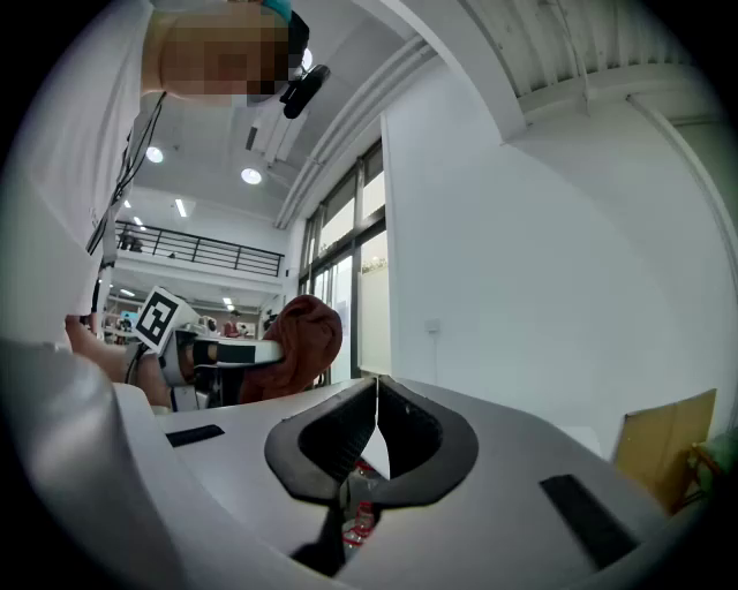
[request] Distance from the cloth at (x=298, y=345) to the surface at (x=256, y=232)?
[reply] approx. 606.4cm
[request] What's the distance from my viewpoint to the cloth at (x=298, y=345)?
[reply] approx. 18.3cm
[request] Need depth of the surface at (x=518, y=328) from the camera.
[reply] approx. 71.7cm
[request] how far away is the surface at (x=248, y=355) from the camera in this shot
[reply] approx. 15.8cm
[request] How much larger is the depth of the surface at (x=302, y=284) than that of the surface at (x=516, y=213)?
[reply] approx. 342.8cm
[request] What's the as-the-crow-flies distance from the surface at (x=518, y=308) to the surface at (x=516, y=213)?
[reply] approx. 53.0cm
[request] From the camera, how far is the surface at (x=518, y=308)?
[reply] approx. 73.2cm
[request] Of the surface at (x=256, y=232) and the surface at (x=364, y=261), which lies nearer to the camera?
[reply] the surface at (x=364, y=261)
